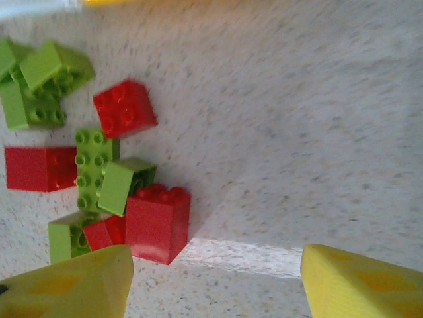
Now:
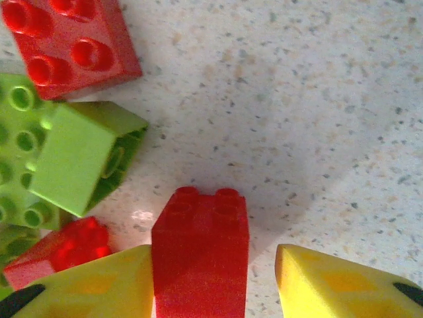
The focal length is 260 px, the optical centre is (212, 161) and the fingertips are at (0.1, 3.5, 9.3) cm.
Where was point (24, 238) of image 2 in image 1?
[91, 219]
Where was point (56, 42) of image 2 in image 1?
[115, 110]
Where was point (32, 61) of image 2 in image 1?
[104, 120]
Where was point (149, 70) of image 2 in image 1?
[162, 121]
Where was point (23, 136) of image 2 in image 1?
[97, 158]
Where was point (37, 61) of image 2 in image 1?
[106, 120]
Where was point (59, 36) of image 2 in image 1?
[117, 108]
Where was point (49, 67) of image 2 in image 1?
[111, 123]
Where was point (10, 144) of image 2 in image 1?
[91, 163]
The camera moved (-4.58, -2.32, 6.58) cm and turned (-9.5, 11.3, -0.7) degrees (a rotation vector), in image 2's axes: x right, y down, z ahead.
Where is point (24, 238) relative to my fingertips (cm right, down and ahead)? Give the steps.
Match in image 1: (91, 219)
Lens distortion: small
Corrected for the turn = (91, 219) rotated by (9.5, -11.3, 0.7) degrees = (25, 177)
Disparity in y = 177 - 238 = -61 px
Pixels from centre = 177 - 161 = 16 px
Depth = (focal length · move down - pixels from centre · move ahead) / disparity = (260 · (-2.32) - 16 · 6.58) / (-61) = (-603.2 - 105.28) / (-61) = -708.48 / (-61) = 11.6 cm
Right of the camera = (x - centre x) · depth / focal length = (24 - 212) · 11.6 / 260 = -8.4 cm
Down from the camera = (y - centre y) · depth / focal length = (238 - 161) · 11.6 / 260 = 3.4 cm
Offset = (right, down, depth) - fingertips = (-8.4, 3.4, 11.6) - (0.1, 3.5, 9.3) = (-8.5, -0.1, 2.3) cm
Between the fingers? no
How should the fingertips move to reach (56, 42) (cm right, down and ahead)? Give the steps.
Match in image 1: (115, 110)
Lens distortion: small, but there's too little parallax to triangulate reliably
Depth ≈ 8.1 cm
Right of the camera = (x - centre x) · depth / focal length = (56 - 212) · 8.1 / 260 = -4.9 cm
Down from the camera = (y - centre y) · depth / focal length = (42 - 161) · 8.1 / 260 = -3.7 cm
Offset = (right, down, depth) - fingertips = (-4.9, -3.7, 8.1) - (0.1, 3.5, 9.3) = (-5.0, -7.2, -1.2) cm
Between the fingers? no
